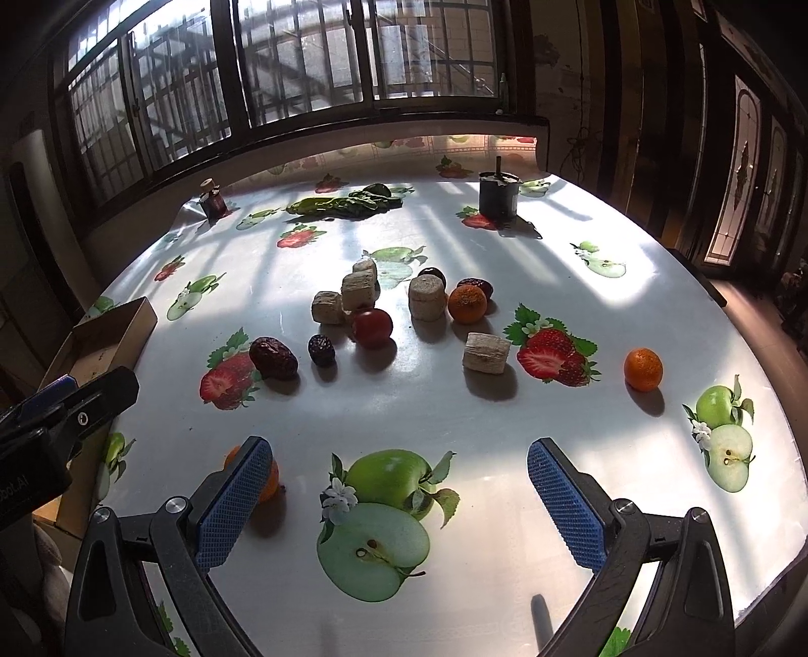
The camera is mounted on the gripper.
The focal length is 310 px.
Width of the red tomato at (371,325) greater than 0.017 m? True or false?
true
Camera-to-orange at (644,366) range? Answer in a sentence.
The z-distance from the camera to the orange at (644,366) is 0.170 m.
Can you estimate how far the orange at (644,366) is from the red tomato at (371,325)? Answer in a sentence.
As the crow flies, the red tomato at (371,325) to the orange at (644,366) is 0.205 m.
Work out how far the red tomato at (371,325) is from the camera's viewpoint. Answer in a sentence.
The range from the camera to the red tomato at (371,325) is 0.227 m.
